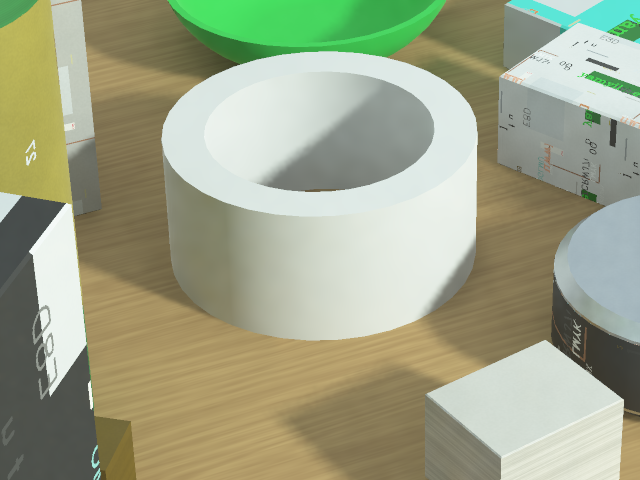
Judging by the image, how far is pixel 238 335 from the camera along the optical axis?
72.3 centimetres

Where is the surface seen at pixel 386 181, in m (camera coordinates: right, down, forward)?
(0.021, -0.019, 0.708)

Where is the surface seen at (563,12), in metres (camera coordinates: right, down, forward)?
(0.091, -0.085, 0.837)

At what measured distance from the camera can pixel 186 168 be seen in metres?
0.717

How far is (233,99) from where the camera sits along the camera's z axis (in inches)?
29.79

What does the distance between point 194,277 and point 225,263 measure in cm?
2.1

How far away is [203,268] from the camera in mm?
724

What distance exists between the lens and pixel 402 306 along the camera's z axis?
0.720m

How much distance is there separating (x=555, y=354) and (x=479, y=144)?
17.2 cm

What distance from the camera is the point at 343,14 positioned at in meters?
0.892

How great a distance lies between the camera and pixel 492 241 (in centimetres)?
76.3

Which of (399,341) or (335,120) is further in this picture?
(335,120)

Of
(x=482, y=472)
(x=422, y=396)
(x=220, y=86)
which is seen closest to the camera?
(x=482, y=472)

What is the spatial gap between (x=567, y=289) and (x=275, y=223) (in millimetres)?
93

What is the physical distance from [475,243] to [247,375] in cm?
9.9

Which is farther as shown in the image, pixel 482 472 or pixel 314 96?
pixel 314 96

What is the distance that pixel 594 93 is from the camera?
0.770m

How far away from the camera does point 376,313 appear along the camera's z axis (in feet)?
2.352

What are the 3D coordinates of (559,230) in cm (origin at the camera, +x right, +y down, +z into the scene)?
(8.2, -0.3, 76.7)

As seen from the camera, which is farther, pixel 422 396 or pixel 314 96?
pixel 314 96

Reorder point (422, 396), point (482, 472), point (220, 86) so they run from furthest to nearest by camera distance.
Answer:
point (220, 86), point (422, 396), point (482, 472)

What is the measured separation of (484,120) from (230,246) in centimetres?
15.7

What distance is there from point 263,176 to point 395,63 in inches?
2.42
